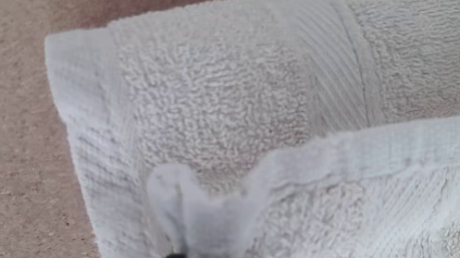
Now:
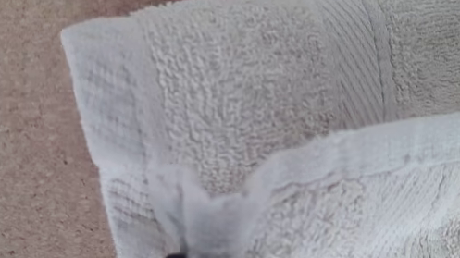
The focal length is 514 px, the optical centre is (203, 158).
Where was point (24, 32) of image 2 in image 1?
[22, 100]
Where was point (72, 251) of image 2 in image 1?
out of view
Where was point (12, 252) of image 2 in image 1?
out of view
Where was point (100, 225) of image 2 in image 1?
out of view
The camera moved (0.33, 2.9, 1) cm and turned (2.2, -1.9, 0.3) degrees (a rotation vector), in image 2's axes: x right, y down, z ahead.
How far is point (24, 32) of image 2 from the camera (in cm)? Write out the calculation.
In image 1: (22, 100)
Lens distortion: too large to triangulate
Depth by eye ≈ 15.7 cm
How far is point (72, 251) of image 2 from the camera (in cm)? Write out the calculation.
In image 1: out of view, so can't triangulate
Depth by eye ≈ 17.1 cm
